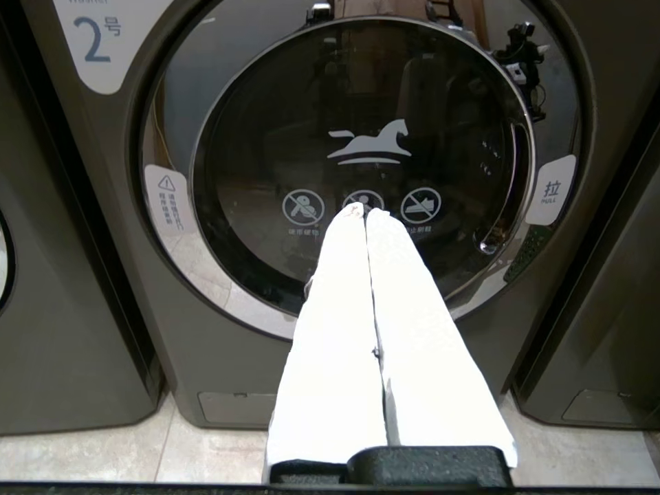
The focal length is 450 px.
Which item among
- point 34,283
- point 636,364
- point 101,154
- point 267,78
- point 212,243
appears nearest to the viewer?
point 267,78

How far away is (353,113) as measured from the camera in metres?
0.500

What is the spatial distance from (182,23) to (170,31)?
0.015 meters

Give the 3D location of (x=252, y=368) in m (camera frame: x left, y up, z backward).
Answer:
(0.131, -0.205, -0.768)

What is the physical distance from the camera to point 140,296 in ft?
2.209

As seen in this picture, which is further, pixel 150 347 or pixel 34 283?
pixel 150 347

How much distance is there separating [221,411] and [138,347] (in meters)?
0.198

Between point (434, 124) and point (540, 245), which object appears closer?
point (434, 124)

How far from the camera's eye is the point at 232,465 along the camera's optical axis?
86.5 cm

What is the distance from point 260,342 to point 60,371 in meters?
0.370

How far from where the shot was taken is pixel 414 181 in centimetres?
55.7

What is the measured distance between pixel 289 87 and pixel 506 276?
0.413m

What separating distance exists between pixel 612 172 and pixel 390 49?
348 millimetres

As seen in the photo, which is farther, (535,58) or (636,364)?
(636,364)

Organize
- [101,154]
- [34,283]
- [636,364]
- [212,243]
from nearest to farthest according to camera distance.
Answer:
[101,154] < [212,243] < [34,283] < [636,364]

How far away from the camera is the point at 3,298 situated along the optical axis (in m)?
0.656

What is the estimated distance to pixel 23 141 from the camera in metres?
0.523

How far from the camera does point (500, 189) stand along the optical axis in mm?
571

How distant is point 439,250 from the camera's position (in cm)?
62.7

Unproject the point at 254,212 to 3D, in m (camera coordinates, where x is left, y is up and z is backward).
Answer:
(0.096, 0.045, -0.575)

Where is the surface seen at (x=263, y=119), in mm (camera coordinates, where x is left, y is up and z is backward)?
(72, 140, -495)

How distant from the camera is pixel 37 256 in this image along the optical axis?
2.050 feet

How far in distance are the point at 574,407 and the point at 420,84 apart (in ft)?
2.410
